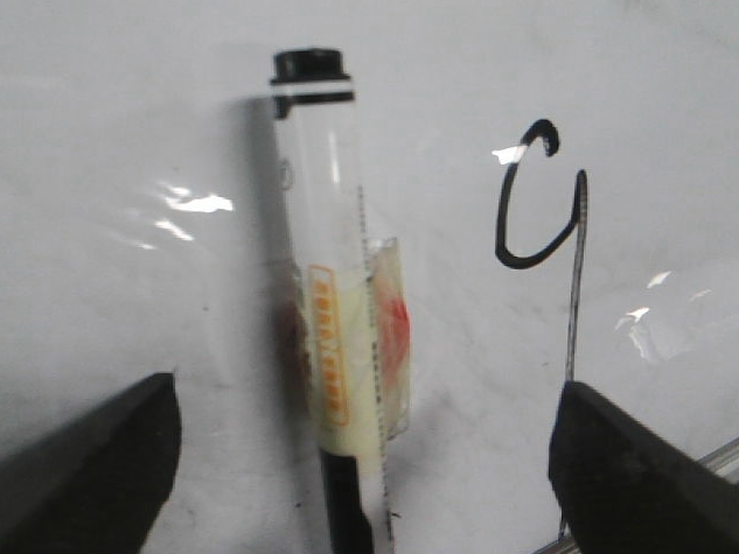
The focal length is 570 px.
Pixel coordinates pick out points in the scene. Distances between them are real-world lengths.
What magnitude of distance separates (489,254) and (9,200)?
117 mm

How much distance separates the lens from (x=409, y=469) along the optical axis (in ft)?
0.558

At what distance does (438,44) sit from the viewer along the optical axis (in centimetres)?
14.1

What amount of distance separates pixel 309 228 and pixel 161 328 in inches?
1.64

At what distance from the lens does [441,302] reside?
0.161 meters

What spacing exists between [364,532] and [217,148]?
0.090 metres

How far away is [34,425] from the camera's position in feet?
0.383

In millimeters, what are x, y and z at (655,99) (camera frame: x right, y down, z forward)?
(92, -57, 186)

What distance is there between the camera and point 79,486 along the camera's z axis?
0.080m

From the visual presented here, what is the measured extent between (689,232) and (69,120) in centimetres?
20.2

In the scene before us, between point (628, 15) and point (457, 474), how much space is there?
148 mm

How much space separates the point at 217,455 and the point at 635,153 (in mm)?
155

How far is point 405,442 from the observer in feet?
0.548

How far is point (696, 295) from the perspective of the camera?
223mm

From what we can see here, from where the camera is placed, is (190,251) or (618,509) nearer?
(618,509)

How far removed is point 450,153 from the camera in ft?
0.494

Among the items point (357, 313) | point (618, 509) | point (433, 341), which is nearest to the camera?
point (618, 509)

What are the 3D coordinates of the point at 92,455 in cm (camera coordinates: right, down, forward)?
(-3.9, 2.5, 8.3)

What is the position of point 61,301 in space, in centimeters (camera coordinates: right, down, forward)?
(-6.0, 0.5, 11.3)

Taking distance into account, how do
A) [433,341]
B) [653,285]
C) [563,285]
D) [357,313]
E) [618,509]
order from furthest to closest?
[653,285] → [563,285] → [433,341] → [357,313] → [618,509]

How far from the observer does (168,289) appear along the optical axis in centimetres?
12.3

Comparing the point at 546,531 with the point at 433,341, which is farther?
the point at 546,531

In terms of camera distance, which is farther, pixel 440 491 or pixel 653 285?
pixel 653 285
